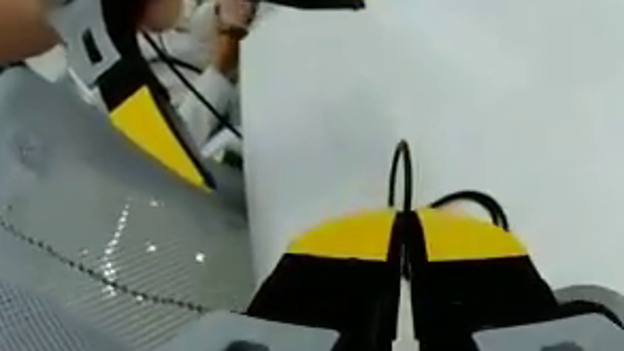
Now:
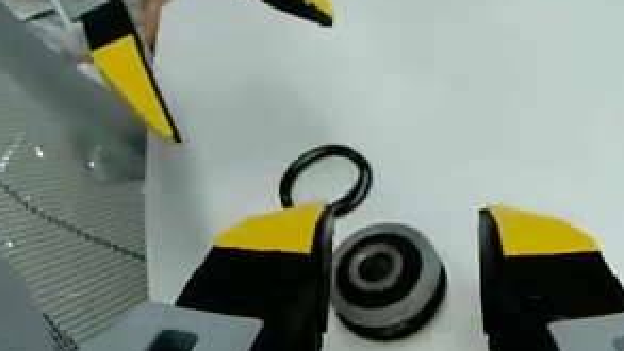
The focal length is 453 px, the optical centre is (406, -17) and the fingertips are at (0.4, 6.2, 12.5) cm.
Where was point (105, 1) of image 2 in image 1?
[117, 59]
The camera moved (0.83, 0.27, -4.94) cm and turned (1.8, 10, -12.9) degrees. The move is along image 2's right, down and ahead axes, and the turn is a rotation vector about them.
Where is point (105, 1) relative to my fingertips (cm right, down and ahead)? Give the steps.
In image 1: (117, 59)
Lens distortion: too large to triangulate
Depth ~ 16.6 cm
Right of the camera ~ -13.1 cm
Down from the camera ~ 0.8 cm
Offset = (right, down, depth) - fingertips = (-13.1, 0.8, 16.6) - (0.4, 6.2, 12.5) = (-13.5, -5.4, 4.1) cm
Between the fingers? no
